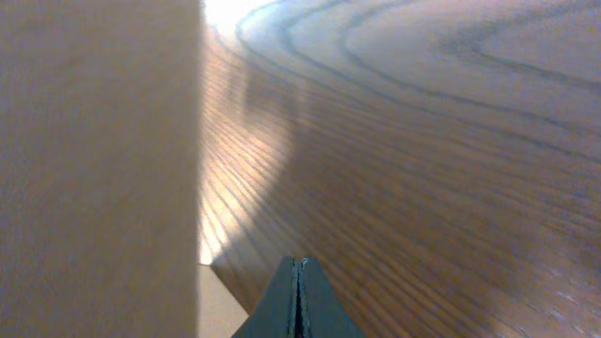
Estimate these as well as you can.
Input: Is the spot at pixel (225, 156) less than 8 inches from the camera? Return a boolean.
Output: False
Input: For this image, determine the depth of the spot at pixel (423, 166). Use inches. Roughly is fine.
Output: 7 inches.
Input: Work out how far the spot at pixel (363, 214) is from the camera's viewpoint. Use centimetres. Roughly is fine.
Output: 19 centimetres.
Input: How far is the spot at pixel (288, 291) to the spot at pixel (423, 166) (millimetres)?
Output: 129 millimetres.
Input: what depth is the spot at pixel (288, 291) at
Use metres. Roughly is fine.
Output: 0.07 metres.
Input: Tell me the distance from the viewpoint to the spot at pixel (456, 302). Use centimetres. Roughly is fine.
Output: 14 centimetres.
